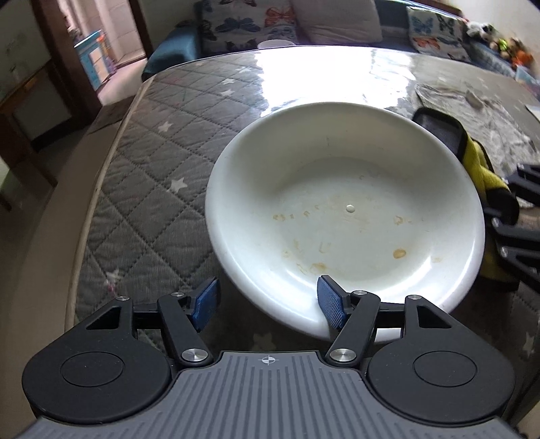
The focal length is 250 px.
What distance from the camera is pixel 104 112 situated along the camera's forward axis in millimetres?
1735

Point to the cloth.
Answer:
(486,169)

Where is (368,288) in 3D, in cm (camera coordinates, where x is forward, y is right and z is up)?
(16.6, 7.1, -4.8)

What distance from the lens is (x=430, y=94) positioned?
32.1cm

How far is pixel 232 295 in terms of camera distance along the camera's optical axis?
0.584 feet

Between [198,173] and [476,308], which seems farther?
[198,173]

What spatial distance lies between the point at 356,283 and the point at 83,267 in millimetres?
250

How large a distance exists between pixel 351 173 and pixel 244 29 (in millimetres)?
1448

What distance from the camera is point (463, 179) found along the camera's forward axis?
0.541 ft

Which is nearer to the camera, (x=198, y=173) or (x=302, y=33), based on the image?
(x=198, y=173)

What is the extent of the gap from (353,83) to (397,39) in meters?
1.678

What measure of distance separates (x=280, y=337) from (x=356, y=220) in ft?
0.359

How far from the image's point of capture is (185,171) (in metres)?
0.253

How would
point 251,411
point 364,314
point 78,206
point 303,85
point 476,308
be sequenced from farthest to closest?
point 78,206
point 303,85
point 476,308
point 364,314
point 251,411

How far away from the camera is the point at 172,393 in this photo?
4.4 cm

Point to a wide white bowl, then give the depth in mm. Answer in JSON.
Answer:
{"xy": [344, 216], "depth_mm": 202}

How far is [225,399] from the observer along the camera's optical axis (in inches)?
1.71

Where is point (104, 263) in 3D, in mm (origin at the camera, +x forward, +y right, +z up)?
(201, -156, -39)

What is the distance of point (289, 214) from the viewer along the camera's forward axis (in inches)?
8.14
